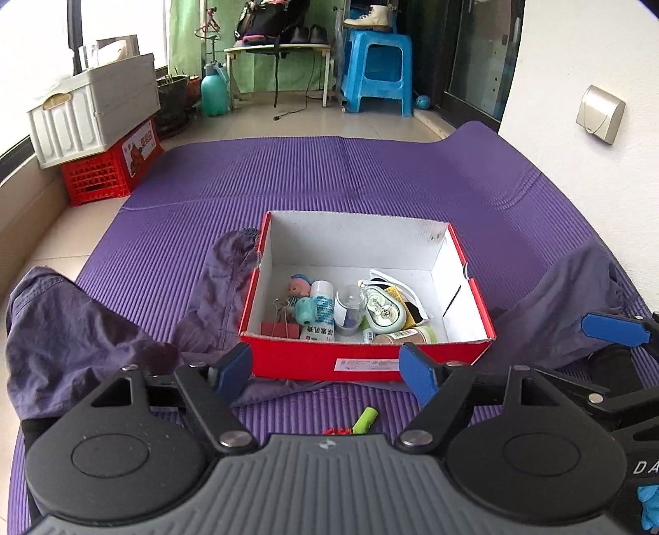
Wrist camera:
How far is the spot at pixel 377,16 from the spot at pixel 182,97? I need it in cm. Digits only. 93.9
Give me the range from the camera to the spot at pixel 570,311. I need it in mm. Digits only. 373
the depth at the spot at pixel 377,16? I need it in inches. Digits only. 39.8
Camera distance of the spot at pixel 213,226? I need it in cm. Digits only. 60.4
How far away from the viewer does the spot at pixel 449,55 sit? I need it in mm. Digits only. 1131
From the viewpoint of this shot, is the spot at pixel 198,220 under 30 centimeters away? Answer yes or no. no
